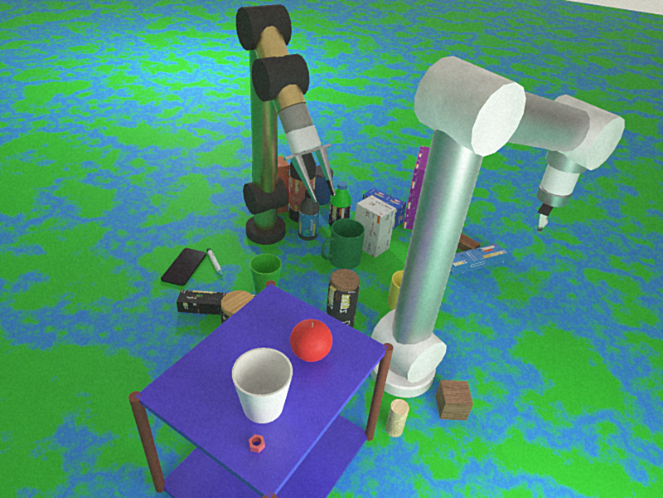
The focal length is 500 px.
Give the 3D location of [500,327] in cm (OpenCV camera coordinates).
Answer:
(42.8, 19.8, 126.9)

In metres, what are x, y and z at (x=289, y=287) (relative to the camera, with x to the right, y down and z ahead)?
(-0.110, 0.102, 1.327)

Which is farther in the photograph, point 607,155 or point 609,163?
point 609,163

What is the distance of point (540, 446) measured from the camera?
3.328 feet

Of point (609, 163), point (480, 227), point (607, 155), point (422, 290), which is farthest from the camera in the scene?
point (609, 163)

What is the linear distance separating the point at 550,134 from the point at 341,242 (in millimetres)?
628

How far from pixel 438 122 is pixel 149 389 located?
57.9cm

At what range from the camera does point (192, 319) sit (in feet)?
3.981

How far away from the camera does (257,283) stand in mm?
1264

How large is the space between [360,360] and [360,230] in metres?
0.635

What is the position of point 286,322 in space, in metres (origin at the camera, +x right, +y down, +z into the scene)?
(-0.077, 0.126, 0.863)

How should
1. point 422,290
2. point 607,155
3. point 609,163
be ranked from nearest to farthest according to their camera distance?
point 422,290
point 607,155
point 609,163

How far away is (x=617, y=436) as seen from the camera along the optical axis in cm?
104.5

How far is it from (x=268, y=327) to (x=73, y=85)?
1967mm

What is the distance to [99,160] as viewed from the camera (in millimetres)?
1765

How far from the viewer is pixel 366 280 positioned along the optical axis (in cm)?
137.3

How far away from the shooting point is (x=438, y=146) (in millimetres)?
769

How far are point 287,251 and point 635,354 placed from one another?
92.9cm

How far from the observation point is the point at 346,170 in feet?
6.027

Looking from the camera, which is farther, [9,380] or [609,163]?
[609,163]

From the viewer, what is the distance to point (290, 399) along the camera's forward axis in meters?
0.743

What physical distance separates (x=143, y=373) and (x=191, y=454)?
0.234 metres

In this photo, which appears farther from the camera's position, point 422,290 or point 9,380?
point 9,380
